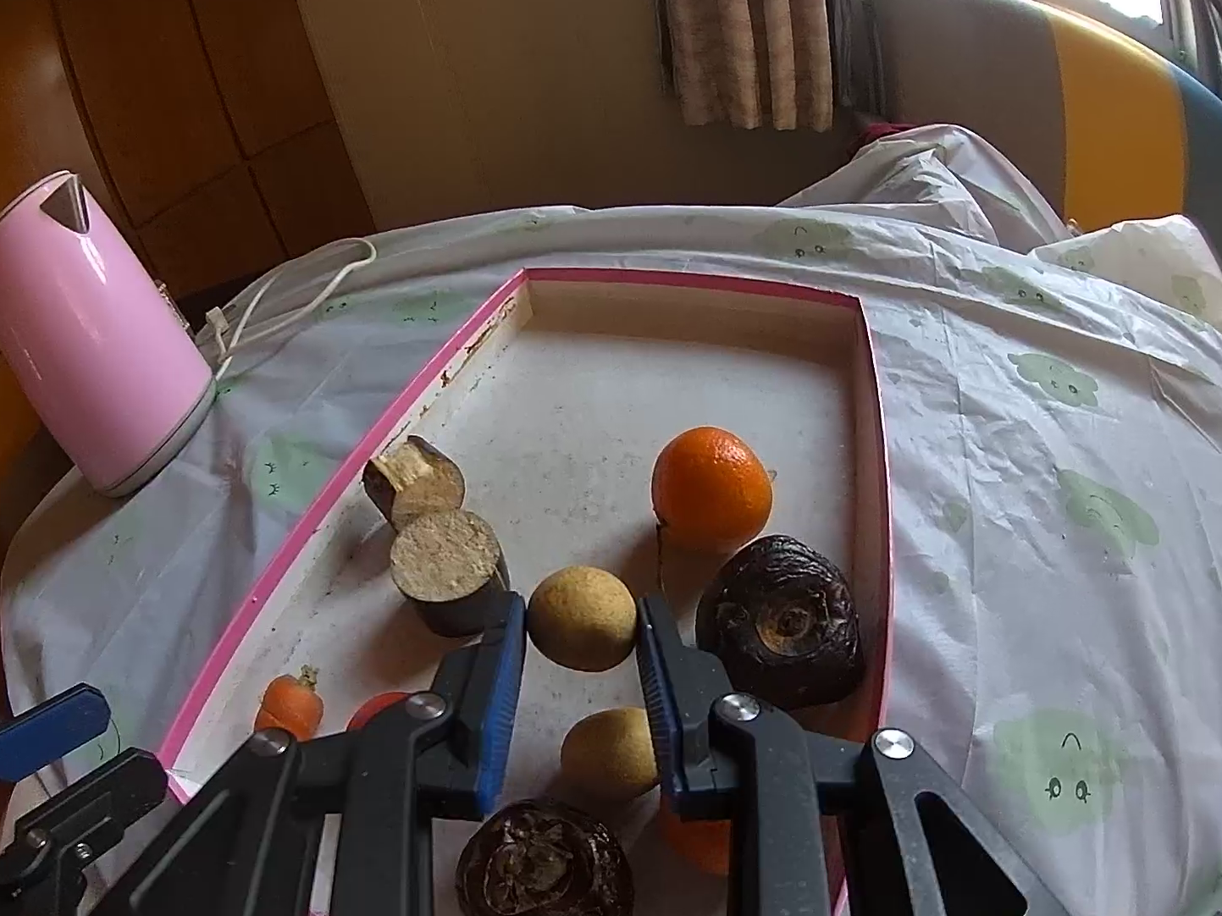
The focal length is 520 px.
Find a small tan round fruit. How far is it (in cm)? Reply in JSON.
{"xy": [583, 619], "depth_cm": 11.2}
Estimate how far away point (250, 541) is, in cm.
21.1
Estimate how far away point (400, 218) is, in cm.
147.7
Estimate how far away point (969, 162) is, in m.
0.47
